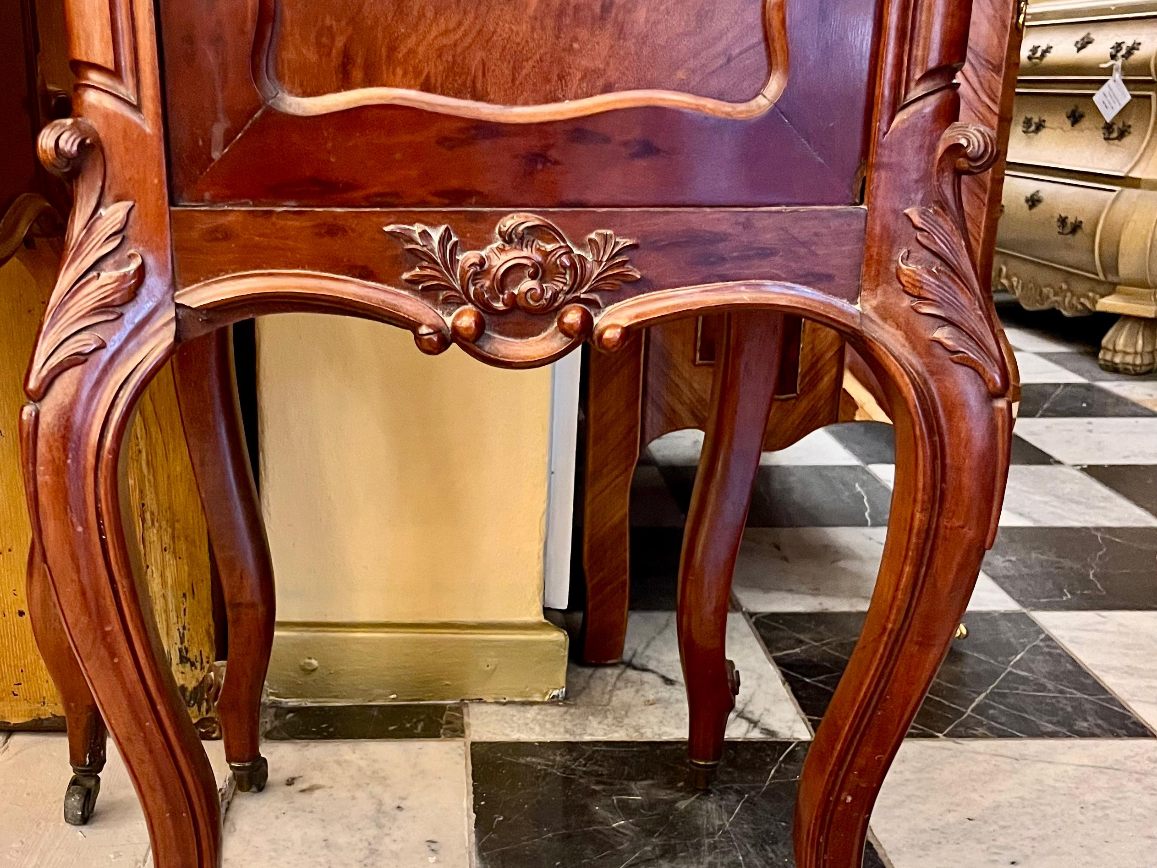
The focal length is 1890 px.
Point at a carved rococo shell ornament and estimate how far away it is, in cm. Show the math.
Location: (516, 284)
Edge pixels: (404, 274), (633, 282)
Apparent span = sqrt((633 - 404)^2 + (282 - 274)^2) = 229 px
Real span: about 8.9 cm
Depth = focal length * real span / apparent span = 1890 * 8.9 / 229 = 73.5 cm
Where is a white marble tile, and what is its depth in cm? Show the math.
Location: (647, 695)
Edge pixels: (466, 716), (780, 680)
Apparent span = sqrt((780 - 466)^2 + (716 - 680)^2) = 316 px
Real span: about 20.8 cm
Depth = focal length * real span / apparent span = 1890 * 20.8 / 316 = 124.4 cm
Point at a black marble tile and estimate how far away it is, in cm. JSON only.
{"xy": [647, 844], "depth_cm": 105.5}
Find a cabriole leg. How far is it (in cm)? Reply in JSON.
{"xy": [112, 578], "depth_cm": 75.1}
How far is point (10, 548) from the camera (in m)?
1.138
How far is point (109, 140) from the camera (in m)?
0.717
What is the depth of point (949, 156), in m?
0.726
